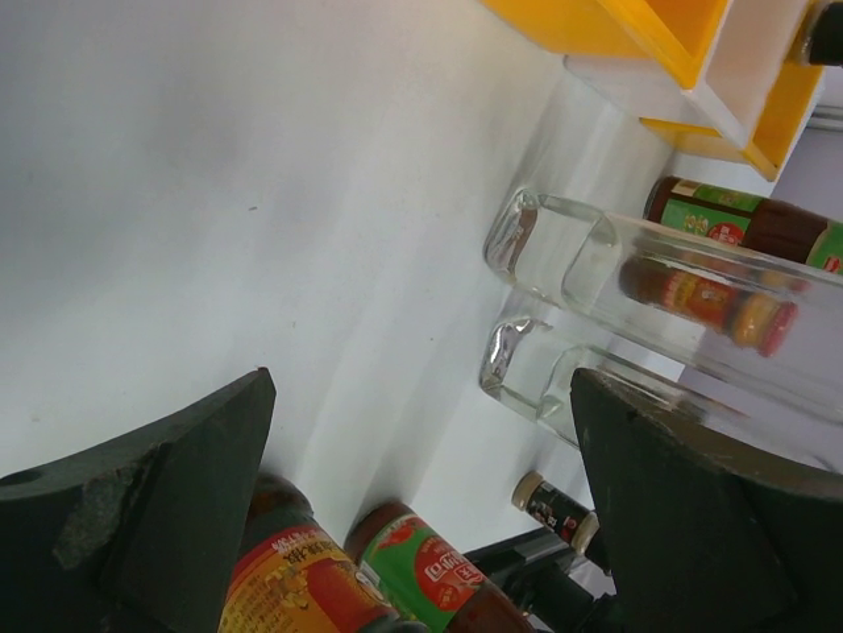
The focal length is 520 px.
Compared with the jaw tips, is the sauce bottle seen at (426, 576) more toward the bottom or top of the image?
bottom
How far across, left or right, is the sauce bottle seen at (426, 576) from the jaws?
2 mm right
